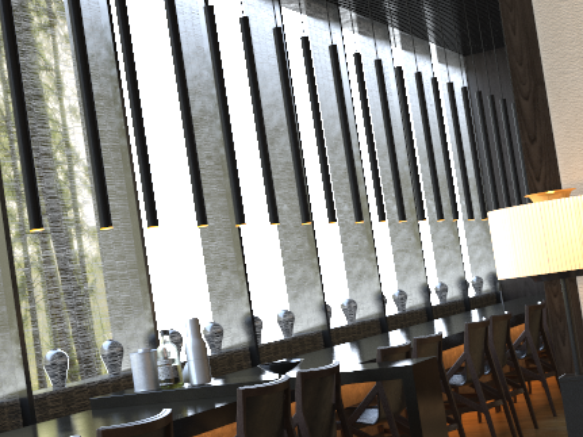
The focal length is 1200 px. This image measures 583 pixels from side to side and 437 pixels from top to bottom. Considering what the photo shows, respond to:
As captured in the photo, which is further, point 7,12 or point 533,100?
point 7,12

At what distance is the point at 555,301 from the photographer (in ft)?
13.2

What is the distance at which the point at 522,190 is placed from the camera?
16130 millimetres

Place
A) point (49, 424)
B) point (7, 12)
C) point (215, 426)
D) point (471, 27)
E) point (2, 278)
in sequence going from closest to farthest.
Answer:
point (7, 12) → point (215, 426) → point (49, 424) → point (2, 278) → point (471, 27)

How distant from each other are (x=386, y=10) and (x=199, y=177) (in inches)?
272

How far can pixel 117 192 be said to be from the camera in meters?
8.08

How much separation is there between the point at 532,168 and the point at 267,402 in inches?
57.4

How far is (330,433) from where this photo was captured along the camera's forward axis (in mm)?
5496

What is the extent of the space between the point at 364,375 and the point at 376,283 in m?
6.50

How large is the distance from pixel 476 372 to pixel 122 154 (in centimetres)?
271

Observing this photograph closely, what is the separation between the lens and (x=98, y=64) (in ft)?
26.2

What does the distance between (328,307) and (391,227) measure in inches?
85.7

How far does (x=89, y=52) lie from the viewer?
7.92 meters

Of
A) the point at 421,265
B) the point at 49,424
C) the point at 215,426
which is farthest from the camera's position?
the point at 421,265

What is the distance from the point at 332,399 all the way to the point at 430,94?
390 inches

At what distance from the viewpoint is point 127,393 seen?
20.5 feet

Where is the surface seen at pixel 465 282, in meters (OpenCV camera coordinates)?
(2.08, 0.78, 14.84)

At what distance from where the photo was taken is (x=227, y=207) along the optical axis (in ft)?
30.9

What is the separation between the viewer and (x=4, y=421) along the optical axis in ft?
21.2

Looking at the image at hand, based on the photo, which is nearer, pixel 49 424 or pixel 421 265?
pixel 49 424

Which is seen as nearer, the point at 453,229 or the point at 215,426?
the point at 215,426

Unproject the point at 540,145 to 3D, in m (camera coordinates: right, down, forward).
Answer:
(0.80, -0.24, 4.06)

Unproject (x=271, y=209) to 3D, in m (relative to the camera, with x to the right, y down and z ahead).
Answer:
(-0.12, -0.06, 7.18)
